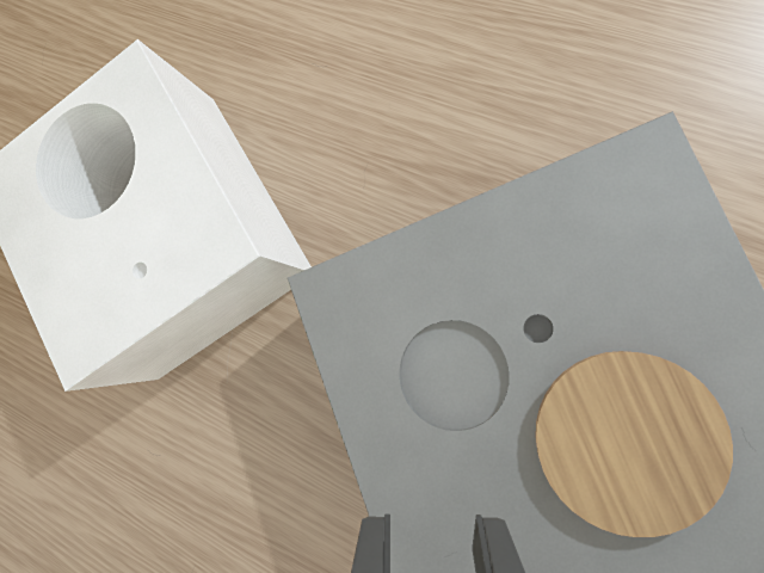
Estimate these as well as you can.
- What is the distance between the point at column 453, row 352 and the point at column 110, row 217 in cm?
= 13.5
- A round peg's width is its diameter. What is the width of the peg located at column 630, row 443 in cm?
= 5.0
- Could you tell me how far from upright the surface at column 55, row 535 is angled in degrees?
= 90
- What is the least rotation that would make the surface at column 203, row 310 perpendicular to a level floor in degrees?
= 0
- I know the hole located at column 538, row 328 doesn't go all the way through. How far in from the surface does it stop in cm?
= 0.6
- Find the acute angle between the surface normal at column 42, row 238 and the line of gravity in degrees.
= 0
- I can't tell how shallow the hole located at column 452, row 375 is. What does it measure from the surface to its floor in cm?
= 0.3
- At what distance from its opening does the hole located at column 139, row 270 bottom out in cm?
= 0.3
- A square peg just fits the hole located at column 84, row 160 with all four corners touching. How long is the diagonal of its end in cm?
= 4.5
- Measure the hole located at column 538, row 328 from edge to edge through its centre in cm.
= 0.9
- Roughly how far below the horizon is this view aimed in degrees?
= 76
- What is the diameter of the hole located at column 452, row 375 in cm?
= 3.4
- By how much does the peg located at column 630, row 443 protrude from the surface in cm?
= 0.6
